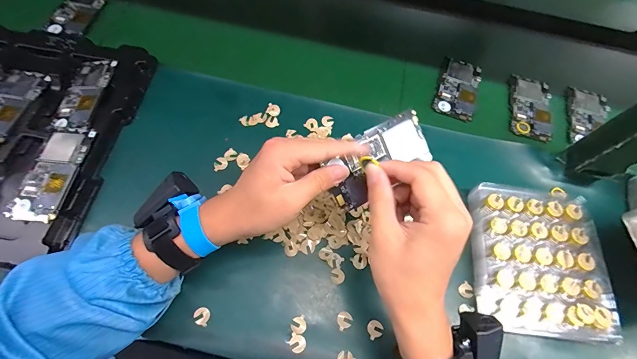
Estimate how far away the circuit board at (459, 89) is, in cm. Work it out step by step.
Opposite edges: (466, 61), (451, 117)
Actual size ≈ 9.5 cm
Size in the image = sqrt((466 - 451)^2 + (117 - 61)^2) = 58 px
Focal length ≈ 320 px
Distance = focal length * actual size / size in the image = 320 * 9.5 / 58 = 52.4 cm
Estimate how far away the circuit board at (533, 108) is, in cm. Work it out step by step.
Opposite edges: (530, 78), (531, 138)
Actual size ≈ 9.8 cm
Size in the image = sqrt((531 - 530)^2 + (138 - 78)^2) = 60 px
Distance = focal length * actual size / size in the image = 320 * 9.8 / 60 = 52.3 cm
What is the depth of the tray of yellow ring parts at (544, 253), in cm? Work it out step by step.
Opposite edges: (543, 191), (543, 336)
Actual size ≈ 18.2 cm
Size in the image = 336 - 191 = 145 px
Distance = focal length * actual size / size in the image = 320 * 18.2 / 145 = 40.2 cm
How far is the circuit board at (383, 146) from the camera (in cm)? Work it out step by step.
Opposite edges: (329, 191), (422, 131)
Actual size ≈ 11.8 cm
Size in the image = sqrt((422 - 329)^2 + (191 - 131)^2) = 111 px
Distance = focal length * actual size / size in the image = 320 * 11.8 / 111 = 34.0 cm
